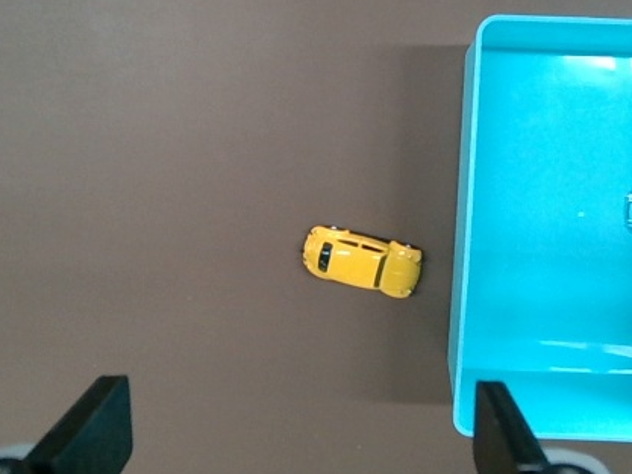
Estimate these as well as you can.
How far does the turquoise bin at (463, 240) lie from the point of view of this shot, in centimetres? About 45.2 centimetres
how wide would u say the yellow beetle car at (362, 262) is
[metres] About 0.045 metres
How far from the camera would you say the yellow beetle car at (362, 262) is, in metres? About 0.509 metres
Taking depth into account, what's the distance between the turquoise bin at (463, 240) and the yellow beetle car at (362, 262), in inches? About 3.8 inches
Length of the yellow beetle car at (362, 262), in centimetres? About 10.6 centimetres
